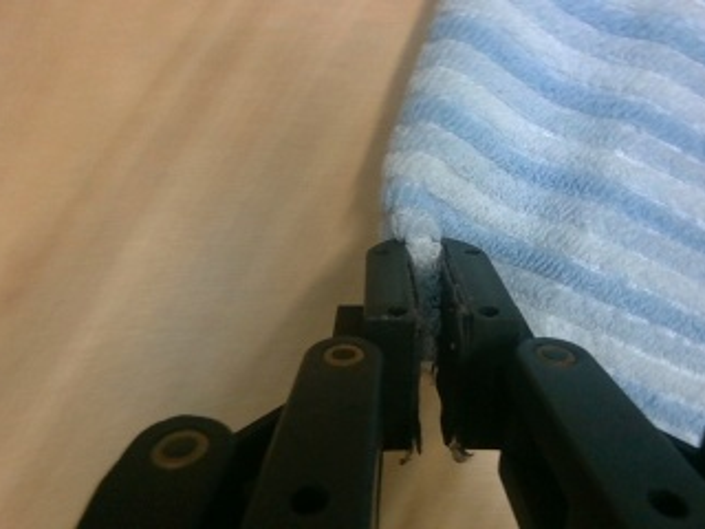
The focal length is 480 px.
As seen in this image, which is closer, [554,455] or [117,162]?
[554,455]

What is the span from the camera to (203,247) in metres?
0.126

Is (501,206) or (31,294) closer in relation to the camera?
(501,206)

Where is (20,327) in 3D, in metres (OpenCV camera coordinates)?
(-0.087, 0.017, 0.130)

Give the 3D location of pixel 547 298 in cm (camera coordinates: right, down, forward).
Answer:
(4.2, 0.7, 10.1)

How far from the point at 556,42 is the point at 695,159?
0.040 meters

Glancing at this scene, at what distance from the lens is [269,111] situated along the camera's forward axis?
0.411ft

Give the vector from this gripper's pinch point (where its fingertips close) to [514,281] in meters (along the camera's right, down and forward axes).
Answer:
(0.020, -0.004, -0.010)

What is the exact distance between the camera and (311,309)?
4.84 inches

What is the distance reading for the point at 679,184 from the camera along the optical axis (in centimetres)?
10.0

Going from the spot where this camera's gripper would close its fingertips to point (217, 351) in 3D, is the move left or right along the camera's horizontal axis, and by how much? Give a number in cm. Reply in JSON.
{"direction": "left", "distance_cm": 5.0}

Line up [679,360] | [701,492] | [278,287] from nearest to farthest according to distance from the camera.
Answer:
[701,492]
[679,360]
[278,287]

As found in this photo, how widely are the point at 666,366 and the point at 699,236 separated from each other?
29mm

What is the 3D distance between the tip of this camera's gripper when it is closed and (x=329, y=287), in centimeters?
2.2

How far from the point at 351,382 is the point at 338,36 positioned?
0.304ft

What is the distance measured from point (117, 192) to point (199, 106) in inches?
1.23

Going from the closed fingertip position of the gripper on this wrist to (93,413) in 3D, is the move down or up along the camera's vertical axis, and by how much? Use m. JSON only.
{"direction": "down", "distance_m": 0.031}

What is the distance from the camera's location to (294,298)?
124mm

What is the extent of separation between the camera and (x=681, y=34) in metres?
0.100

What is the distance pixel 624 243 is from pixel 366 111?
65 mm

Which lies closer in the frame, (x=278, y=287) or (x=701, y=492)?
(x=701, y=492)

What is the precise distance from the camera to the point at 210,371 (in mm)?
125

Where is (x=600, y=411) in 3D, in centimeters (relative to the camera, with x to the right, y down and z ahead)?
(3.2, 1.9, 6.0)

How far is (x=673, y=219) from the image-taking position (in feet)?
0.326

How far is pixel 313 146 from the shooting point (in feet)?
0.407

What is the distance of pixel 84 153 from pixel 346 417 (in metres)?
0.109

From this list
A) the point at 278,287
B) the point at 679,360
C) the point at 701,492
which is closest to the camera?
the point at 701,492
